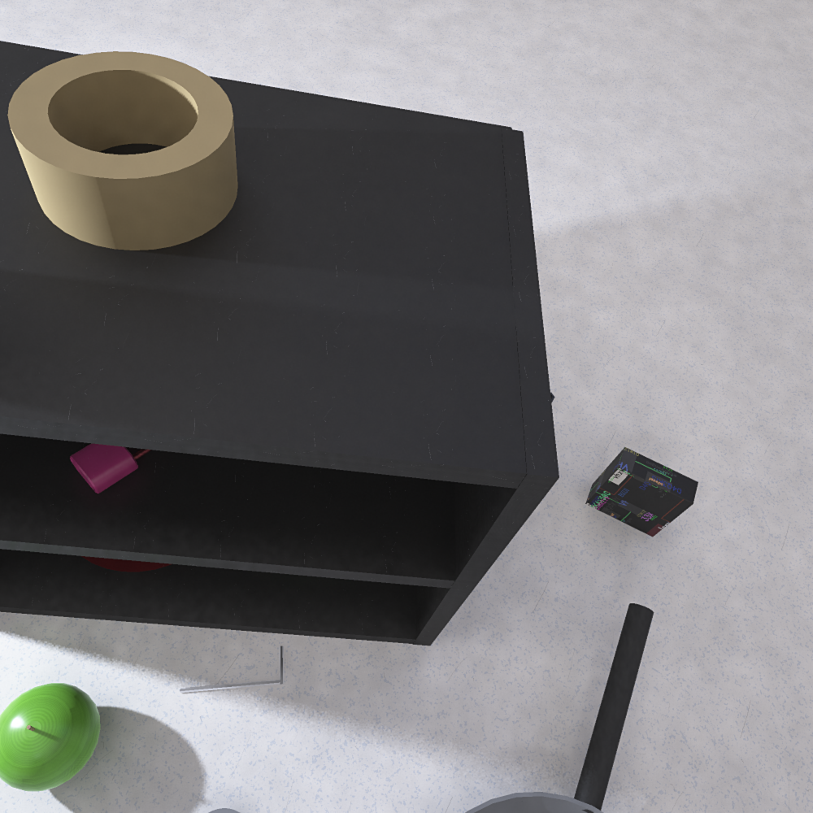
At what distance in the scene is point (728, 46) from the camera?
54.38 inches

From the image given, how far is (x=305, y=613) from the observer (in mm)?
593

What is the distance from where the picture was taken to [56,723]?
47.5 centimetres

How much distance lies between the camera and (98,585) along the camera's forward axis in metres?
0.58

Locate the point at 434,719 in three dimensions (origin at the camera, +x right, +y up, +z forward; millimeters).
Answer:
(25, -275, 577)

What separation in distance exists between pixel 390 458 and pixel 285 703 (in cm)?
35.1

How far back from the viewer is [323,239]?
15.51 inches

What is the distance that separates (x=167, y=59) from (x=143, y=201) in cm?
10.8

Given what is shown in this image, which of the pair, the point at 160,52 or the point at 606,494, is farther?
the point at 160,52

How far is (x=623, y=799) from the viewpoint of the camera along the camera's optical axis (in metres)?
0.57

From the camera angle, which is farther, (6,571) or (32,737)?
(6,571)

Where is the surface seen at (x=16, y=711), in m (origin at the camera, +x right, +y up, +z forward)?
(-0.283, -0.222, 0.477)

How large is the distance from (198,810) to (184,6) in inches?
47.50

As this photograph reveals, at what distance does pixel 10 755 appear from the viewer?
46.3cm

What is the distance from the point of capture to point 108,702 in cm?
54.5

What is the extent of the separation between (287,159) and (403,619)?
405 millimetres

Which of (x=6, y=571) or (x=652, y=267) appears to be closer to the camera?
(x=6, y=571)

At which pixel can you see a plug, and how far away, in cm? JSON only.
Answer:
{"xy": [105, 464], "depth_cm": 44.7}

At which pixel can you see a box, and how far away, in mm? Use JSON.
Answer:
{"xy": [641, 492], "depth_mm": 662}
